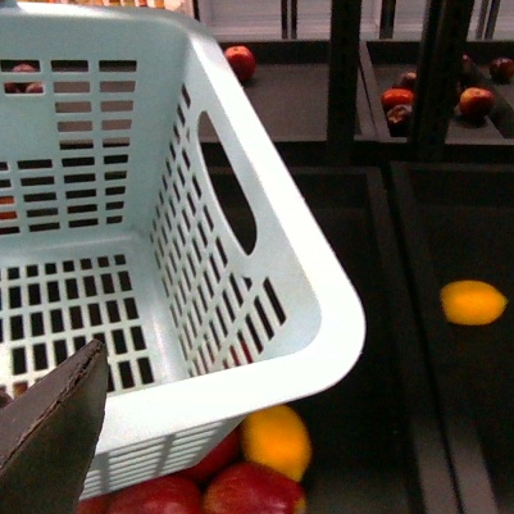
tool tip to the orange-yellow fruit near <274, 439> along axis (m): 0.184
